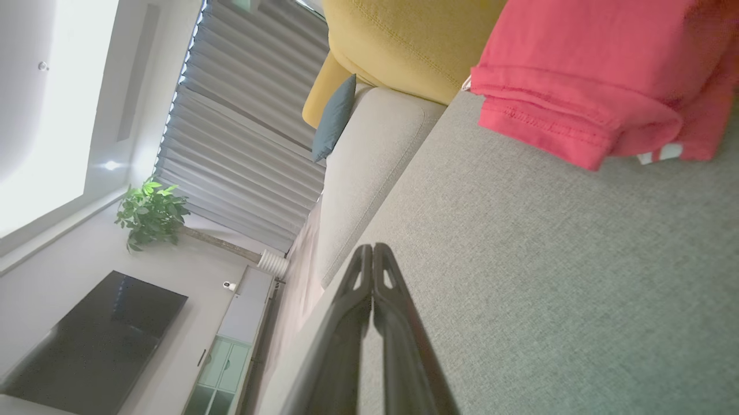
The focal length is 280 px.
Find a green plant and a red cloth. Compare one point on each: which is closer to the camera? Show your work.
Green plant: pixel (152, 209), depth ≈ 304.5 cm
Red cloth: pixel (607, 75), depth ≈ 13.0 cm
Compare the depths: 13.0 < 304.5
Answer: red cloth
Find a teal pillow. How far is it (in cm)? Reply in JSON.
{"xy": [337, 111], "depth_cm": 167.6}
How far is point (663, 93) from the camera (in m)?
0.11
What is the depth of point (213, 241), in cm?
348.8
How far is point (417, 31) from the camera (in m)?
0.47
